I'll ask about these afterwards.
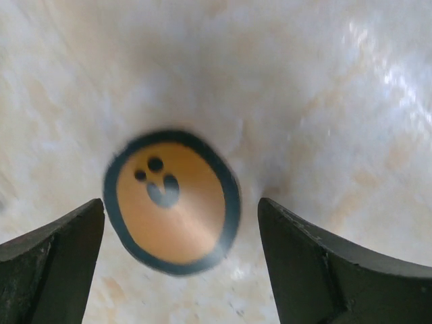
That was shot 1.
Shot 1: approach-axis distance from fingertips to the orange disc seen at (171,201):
1.2 centimeters.
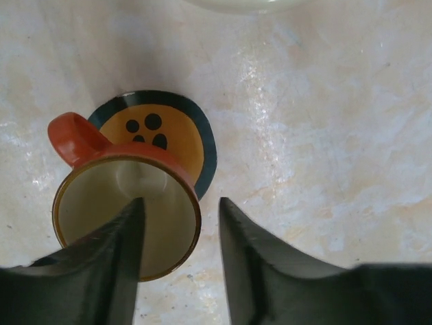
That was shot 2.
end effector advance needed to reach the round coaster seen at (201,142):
4.2 centimeters.
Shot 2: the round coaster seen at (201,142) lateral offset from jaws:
1.1 centimeters to the right.
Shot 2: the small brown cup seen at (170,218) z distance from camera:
15.3 centimeters.
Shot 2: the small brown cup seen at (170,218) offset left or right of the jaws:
0.6 centimeters to the left.
